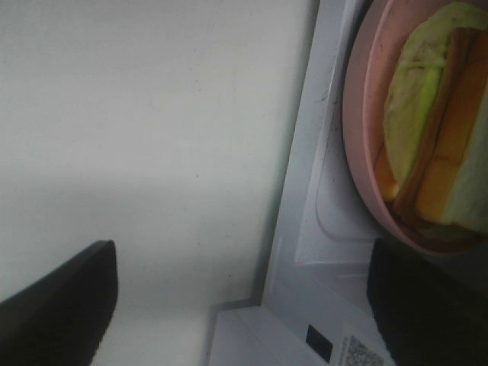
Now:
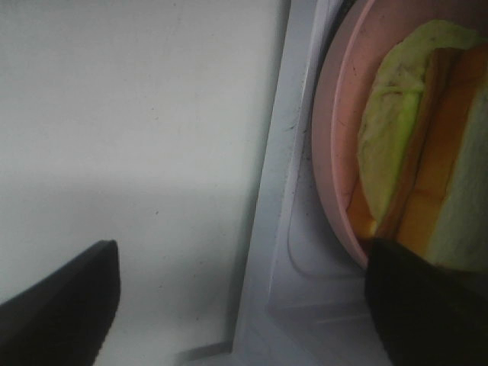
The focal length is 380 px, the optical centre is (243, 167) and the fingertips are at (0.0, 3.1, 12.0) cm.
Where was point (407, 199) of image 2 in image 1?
[427, 164]
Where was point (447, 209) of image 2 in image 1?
[464, 172]
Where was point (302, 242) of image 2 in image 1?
[328, 206]
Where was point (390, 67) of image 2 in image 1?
[415, 44]
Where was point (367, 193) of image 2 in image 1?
[391, 158]
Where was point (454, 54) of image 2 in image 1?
[473, 34]
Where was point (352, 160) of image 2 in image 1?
[378, 128]
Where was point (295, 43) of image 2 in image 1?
[327, 23]
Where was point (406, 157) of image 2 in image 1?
[427, 127]
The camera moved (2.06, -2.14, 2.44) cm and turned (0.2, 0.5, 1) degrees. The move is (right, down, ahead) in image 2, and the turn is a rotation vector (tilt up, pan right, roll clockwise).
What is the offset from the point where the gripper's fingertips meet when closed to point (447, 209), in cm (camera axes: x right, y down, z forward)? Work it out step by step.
Same point in image 1: (464, 172)
Lens distortion: small
Without the rotation = (464, 172) rotated by (-0.2, -0.5, -1) degrees = (460, 169)
Parallax in y = 169 − 209 = -40 px
Pixels from centre = 169 − 167 = 2 px
Depth = (focal length × move down − pixels from centre × move ahead) ÷ parallax = (380 × (-2.14) − 2 × 2.44) ÷ (-40) = (-813.2 − 4.88) ÷ (-40) = -818.08 ÷ (-40) = 20.5 cm
Right of the camera ≈ 10.9 cm
Down from the camera ≈ 2.2 cm
Offset = (right, down, depth) − fingertips = (10.9, 2.2, 20.5) − (0.0, 3.1, 12.0) = (10.9, -0.9, 8.5) cm
Between the fingers? no
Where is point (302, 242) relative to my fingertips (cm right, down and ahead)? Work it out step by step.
Same point in image 1: (328, 206)
Lens distortion: small
Without the rotation = (328, 206) rotated by (-0.2, -0.5, -1) degrees = (325, 206)
Parallax in y = 206 − 242 = -36 px
Pixels from centre = 206 − 167 = 39 px
Depth = (focal length × move down − pixels from centre × move ahead) ÷ parallax = (380 × (-2.14) − 39 × 2.44) ÷ (-36) = (-813.2 − 95.16) ÷ (-36) = -908.36 ÷ (-36) = 25.2 cm
Right of the camera = (x − centre x) × depth ÷ focal length = (302 − 243) × 25.2 ÷ 380 = 3.9 cm
Down from the camera = (y − centre y) × depth ÷ focal length = (242 − 167) × 25.2 ÷ 380 = 5.0 cm
Offset = (right, down, depth) − fingertips = (3.9, 5.0, 25.2) − (0.0, 3.1, 12.0) = (3.9, 1.9, 13.2) cm
Between the fingers? no
